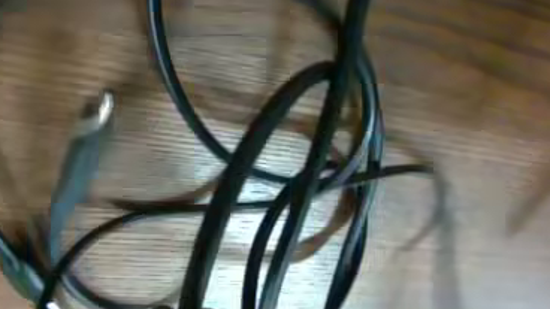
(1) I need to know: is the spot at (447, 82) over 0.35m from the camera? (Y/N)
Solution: N
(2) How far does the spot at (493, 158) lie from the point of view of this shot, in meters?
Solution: 0.191m
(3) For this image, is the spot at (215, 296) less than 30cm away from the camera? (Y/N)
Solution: Y
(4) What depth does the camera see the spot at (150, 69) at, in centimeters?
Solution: 12.1cm
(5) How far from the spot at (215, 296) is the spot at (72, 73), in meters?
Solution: 0.100m
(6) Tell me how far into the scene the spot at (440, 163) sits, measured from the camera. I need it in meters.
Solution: 0.181m
